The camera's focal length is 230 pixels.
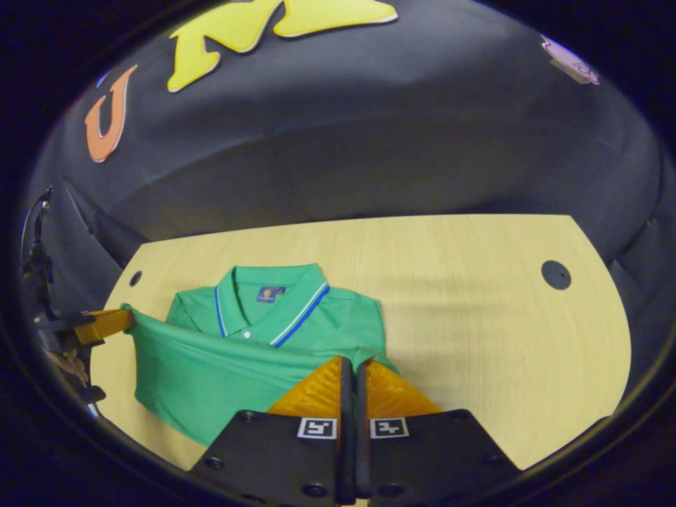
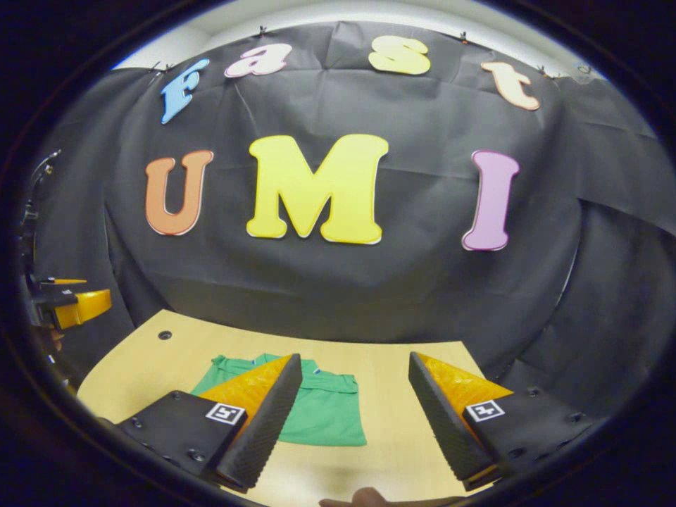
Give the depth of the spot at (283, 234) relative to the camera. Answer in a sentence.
In this image, the depth of the spot at (283, 234) is roughly 59.0 centimeters.
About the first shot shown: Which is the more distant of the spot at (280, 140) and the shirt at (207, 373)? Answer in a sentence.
Between the spot at (280, 140) and the shirt at (207, 373), the object deeper in the scene is the spot at (280, 140).
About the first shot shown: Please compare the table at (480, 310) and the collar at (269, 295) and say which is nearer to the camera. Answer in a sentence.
When the table at (480, 310) and the collar at (269, 295) are compared by distance to the camera, the closer is the table.
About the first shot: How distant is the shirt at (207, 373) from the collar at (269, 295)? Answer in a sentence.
In the real scene, the collar at (269, 295) and the shirt at (207, 373) are separated by 15.4 centimeters, point to point.
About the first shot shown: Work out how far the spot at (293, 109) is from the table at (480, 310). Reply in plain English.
Straight-line distance, the spot at (293, 109) to the table at (480, 310): 36.7 centimeters.
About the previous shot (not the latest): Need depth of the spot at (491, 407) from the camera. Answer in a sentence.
The picture puts the spot at (491, 407) at a depth of 12.8 centimeters.
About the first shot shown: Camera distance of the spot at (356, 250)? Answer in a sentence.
The scene depth at the spot at (356, 250) is 33.3 centimeters.
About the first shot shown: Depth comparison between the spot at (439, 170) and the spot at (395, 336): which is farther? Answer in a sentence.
Depth comparison of the spot at (439, 170) and the spot at (395, 336): the farther is the spot at (439, 170).
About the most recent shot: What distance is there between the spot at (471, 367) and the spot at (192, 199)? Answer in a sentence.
The actual distance between the spot at (471, 367) and the spot at (192, 199) is close to 103.6 centimeters.
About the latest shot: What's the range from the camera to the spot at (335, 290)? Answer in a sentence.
The camera is separated from the spot at (335, 290) by 60.9 centimeters.
